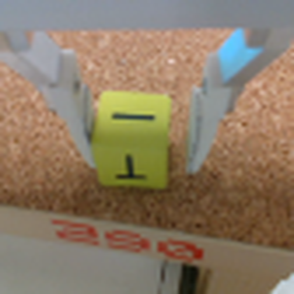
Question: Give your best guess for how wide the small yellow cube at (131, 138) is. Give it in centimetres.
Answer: 3cm

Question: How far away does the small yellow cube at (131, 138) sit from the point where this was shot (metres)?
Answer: 0.16m

